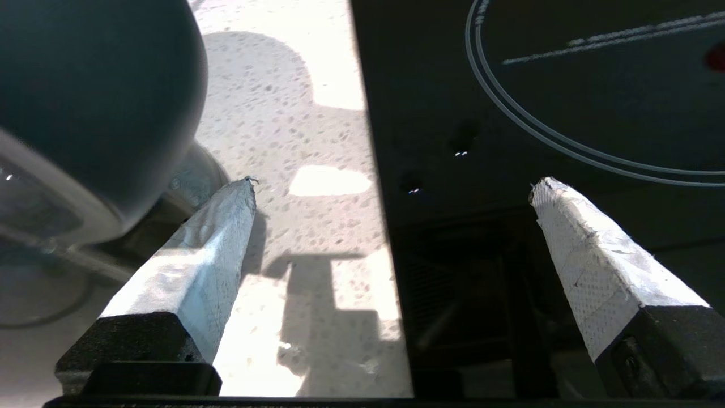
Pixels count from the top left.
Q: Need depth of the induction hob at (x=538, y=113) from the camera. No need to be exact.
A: 7 in
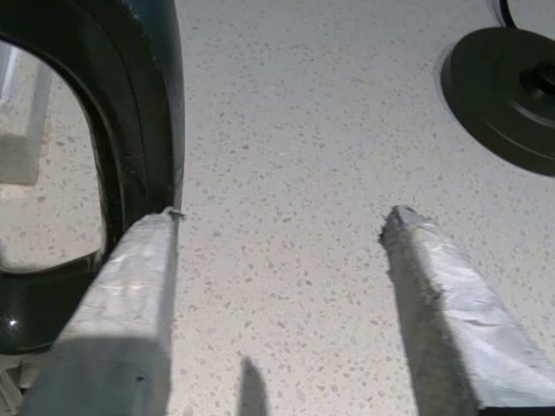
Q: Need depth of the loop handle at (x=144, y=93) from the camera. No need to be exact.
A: 4 in
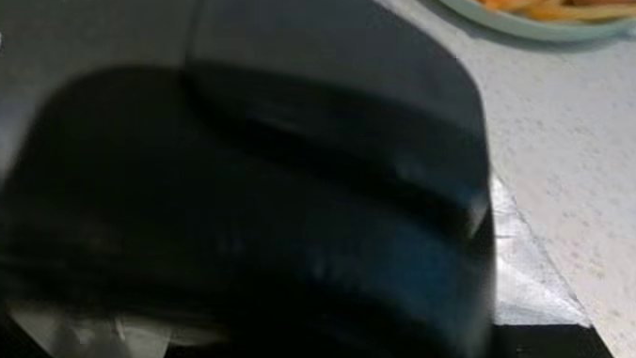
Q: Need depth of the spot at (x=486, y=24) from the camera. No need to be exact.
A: 15 in
